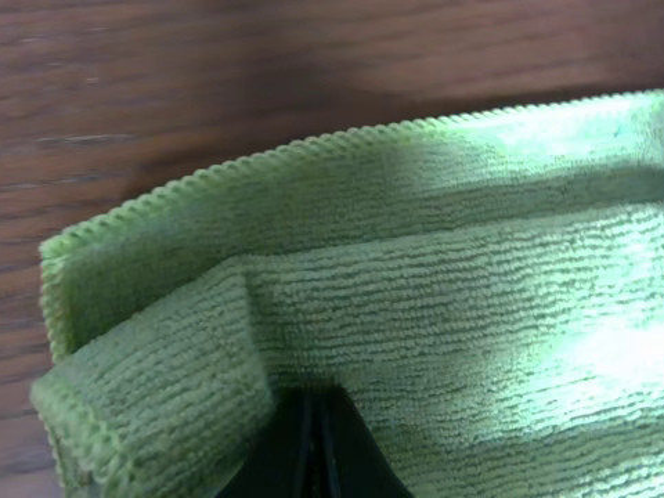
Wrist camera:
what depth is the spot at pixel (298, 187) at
3.7 inches.
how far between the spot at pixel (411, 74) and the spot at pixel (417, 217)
1.4 inches.
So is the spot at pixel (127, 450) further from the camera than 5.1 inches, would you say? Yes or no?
No.
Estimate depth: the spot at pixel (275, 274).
3.3 inches.
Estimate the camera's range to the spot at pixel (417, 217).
3.9 inches.
